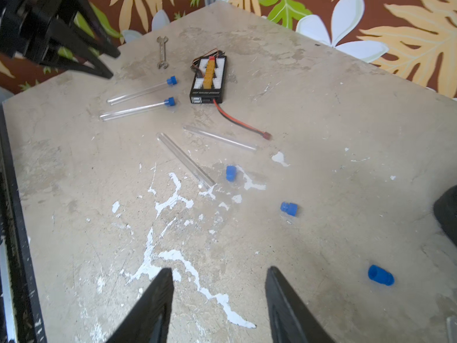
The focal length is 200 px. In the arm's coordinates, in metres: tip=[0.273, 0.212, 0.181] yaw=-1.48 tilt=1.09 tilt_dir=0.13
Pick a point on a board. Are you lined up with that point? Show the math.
Board: pixel (208, 82)
Going straight down, the gripper lands at: (230, 302)
Gap right in the picture ≈ -0.034 m
Gap up in the picture ≈ 0.361 m
Picture right, in the arm's axes = (cos(yaw), sin(yaw)) = (cos(-1.48), sin(-1.48)) = (0.091, -0.996)
Picture up, in the arm's axes = (-sin(yaw), cos(yaw)) = (0.996, 0.091)
Move = gap right · picture right + gap up · picture up = -0.034 · (0.091, -0.996) + 0.361 · (0.996, 0.091) = (0.356, 0.067) m
New position = tip + move = (0.273, 0.212) + (0.356, 0.067) = (0.629, 0.279) m
Length of the move = √(0.356² + 0.067²) = 0.362 m
Lined up (within 0.02 m)? 0.362 ≥ 0.02, so no
